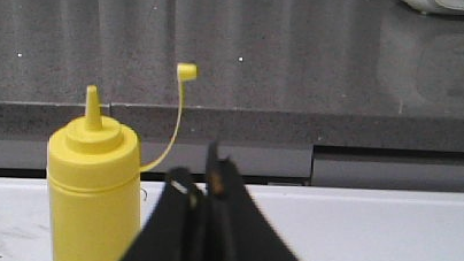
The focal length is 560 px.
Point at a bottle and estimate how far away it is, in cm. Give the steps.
Location: (95, 150)
Endpoints: (49, 203), (139, 203)
Size in the image = 139 − 49 = 90 px
True size ≈ 5.9 cm
Distance = focal length × true size / size in the image = 560 × 5.9 / 90 = 36.7 cm
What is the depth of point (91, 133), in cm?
37.2
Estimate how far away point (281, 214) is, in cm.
58.8
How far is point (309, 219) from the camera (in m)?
0.583
